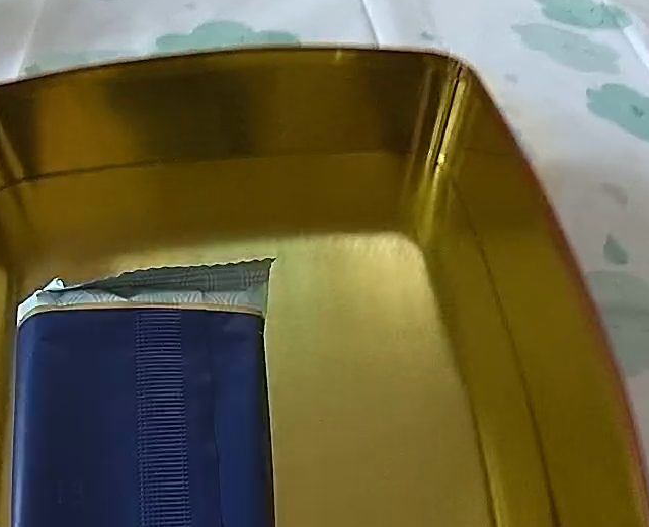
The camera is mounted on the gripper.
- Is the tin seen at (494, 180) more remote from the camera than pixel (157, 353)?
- yes
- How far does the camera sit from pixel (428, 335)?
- 19.8 centimetres
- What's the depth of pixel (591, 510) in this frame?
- 14.1 centimetres
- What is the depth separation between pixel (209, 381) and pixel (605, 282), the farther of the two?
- 10.3 centimetres
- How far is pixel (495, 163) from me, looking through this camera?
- 19.4 centimetres
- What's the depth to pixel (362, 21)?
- 30.6 centimetres
